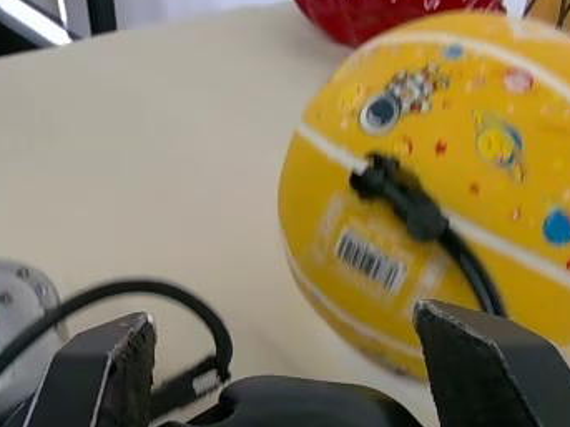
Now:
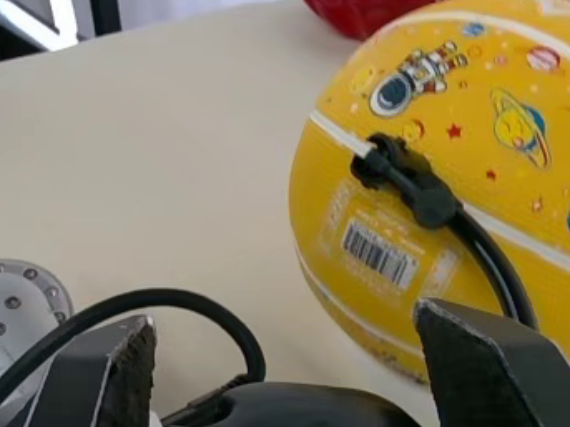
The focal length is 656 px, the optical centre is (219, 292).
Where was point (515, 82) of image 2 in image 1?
[494, 102]
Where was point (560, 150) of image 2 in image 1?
[535, 164]
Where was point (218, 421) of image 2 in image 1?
on the gripper
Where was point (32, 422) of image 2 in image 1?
on the gripper
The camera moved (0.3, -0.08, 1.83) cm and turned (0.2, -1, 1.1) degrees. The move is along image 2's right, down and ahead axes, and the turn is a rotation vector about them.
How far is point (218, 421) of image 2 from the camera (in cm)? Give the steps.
In image 1: it moves with the camera, so can't triangulate
Depth by eye ≈ 8.0 cm
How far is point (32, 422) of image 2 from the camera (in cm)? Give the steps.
In image 1: it moves with the camera, so can't triangulate
Depth by eye ≈ 6.7 cm
